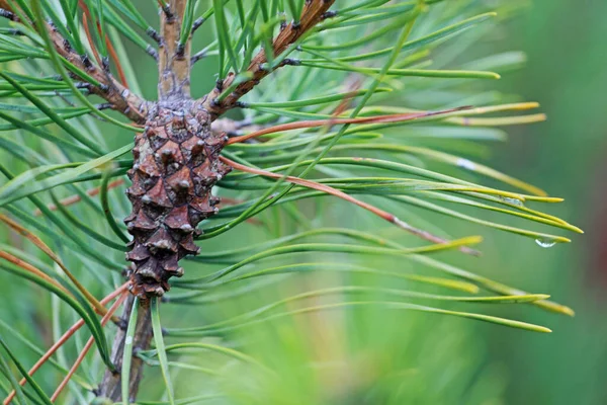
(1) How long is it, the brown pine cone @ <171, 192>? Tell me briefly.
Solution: I'd guess 4.4 centimetres.
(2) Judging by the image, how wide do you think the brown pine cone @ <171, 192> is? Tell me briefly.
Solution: I'd put it at 1.9 centimetres.
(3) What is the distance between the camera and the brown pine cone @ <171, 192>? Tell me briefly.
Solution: Maybe 22.6 centimetres.
